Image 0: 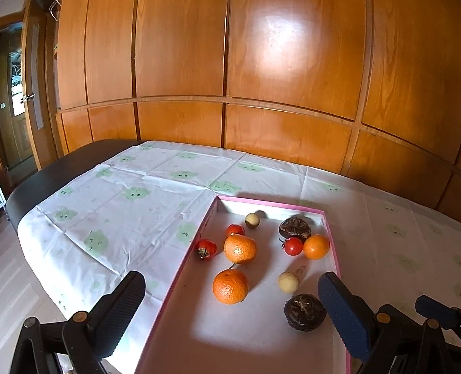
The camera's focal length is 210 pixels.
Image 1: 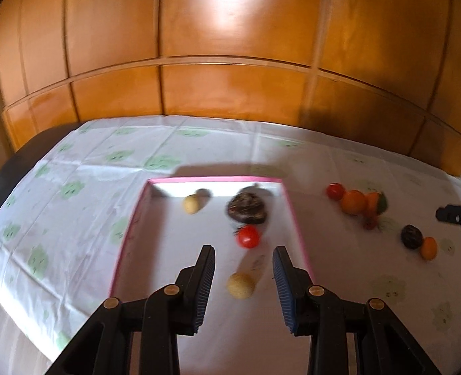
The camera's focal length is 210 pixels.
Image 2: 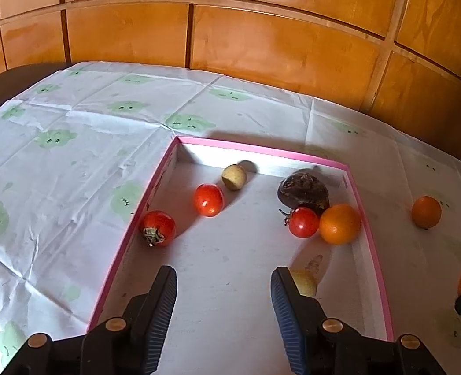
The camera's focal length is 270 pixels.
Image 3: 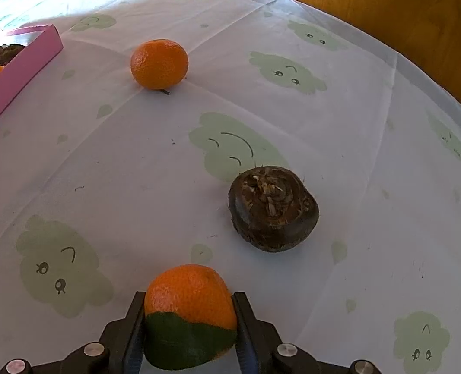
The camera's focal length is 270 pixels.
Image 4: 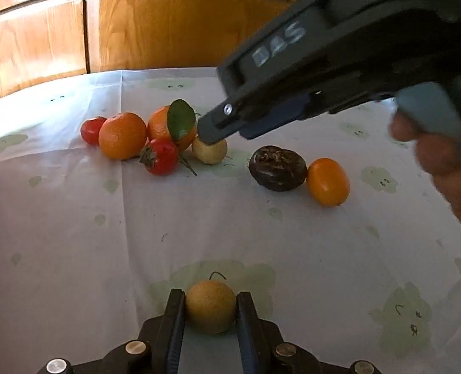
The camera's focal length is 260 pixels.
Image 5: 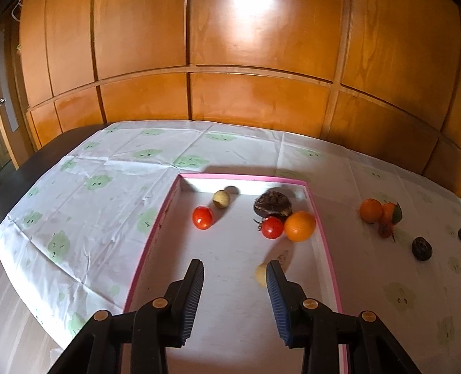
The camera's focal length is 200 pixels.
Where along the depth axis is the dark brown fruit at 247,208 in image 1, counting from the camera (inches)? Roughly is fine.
Roughly 9 inches

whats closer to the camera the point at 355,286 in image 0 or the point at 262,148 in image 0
The point at 355,286 in image 0

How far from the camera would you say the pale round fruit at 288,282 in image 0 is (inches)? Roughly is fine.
Roughly 8 inches

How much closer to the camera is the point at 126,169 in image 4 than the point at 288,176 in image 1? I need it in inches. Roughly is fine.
6 inches

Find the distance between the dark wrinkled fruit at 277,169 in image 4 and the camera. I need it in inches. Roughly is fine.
Roughly 8 inches

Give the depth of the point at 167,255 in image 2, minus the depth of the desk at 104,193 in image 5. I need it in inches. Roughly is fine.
-4 inches

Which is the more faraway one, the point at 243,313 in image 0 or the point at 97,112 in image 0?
The point at 97,112 in image 0

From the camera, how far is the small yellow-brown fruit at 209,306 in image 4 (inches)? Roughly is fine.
Roughly 4 inches

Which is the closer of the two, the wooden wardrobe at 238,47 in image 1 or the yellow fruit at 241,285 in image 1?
The yellow fruit

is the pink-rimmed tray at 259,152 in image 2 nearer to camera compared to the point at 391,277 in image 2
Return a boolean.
False

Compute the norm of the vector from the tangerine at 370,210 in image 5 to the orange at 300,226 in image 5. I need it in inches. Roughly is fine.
Roughly 6 inches

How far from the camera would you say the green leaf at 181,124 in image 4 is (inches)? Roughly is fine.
Roughly 8 inches

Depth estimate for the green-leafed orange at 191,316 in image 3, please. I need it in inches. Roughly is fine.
Roughly 3 inches

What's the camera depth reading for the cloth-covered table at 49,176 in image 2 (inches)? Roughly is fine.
Roughly 10 inches

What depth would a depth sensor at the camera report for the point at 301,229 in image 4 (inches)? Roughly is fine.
Roughly 7 inches

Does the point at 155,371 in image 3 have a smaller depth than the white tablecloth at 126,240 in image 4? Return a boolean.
True

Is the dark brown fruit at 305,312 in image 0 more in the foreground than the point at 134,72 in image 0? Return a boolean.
True

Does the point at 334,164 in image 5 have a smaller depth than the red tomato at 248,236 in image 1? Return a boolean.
False

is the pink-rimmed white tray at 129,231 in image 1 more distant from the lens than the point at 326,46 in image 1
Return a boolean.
False

